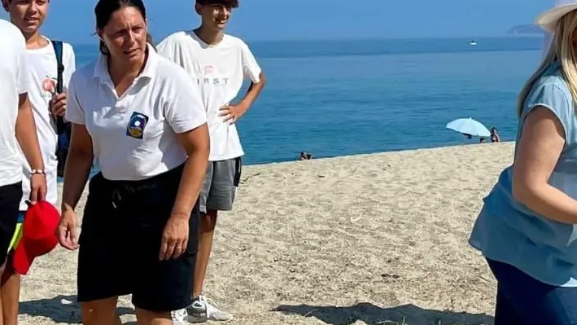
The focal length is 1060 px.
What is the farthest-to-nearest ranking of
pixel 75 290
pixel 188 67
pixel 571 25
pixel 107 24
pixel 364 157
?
pixel 364 157
pixel 75 290
pixel 188 67
pixel 107 24
pixel 571 25

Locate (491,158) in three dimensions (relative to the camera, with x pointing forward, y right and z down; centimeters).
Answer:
(1454, 280, -6)

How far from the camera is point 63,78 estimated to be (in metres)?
5.32

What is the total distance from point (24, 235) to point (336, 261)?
3.55 metres

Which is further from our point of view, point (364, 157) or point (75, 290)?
point (364, 157)

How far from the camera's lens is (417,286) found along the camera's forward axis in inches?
283

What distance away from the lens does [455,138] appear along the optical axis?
38.1m

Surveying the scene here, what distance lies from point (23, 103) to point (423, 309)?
2977 mm

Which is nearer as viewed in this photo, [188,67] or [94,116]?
[94,116]

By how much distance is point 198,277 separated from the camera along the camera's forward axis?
6.03m

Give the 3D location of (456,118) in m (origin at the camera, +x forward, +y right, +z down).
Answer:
(46.53, 7.43, -1.94)

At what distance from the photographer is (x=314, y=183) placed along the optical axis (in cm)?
1230

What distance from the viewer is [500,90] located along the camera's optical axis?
215 ft

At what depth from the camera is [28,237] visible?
482 cm

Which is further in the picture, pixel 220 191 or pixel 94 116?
pixel 220 191

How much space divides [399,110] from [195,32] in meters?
46.2

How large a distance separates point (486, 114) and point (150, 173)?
45650 millimetres

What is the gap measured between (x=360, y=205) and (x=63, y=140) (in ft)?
17.8

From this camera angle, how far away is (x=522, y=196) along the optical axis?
3189 millimetres

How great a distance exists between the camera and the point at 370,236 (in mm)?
8917

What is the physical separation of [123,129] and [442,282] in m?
3.74

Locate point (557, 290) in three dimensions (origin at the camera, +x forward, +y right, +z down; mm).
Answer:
(3279, 846, 401)

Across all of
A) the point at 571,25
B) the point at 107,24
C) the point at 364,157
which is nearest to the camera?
the point at 571,25
